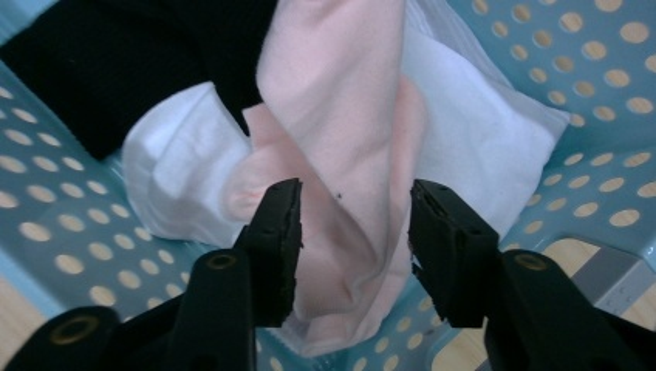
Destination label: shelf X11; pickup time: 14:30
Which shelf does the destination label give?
Shelf X11
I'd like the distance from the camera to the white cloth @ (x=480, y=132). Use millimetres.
163 millimeters
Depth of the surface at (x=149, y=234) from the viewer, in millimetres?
162 millimeters
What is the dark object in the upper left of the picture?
A black cloth
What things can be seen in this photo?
A blue basket with round holes, pink, white and black cloths inside it, and two black gripper fingers.
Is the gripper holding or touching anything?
Its fingers are open on either side of a pink cloth, and it doesn't clearly have hold of anything.
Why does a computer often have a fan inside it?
The fan moves air through the computer to keep its parts from overheating.
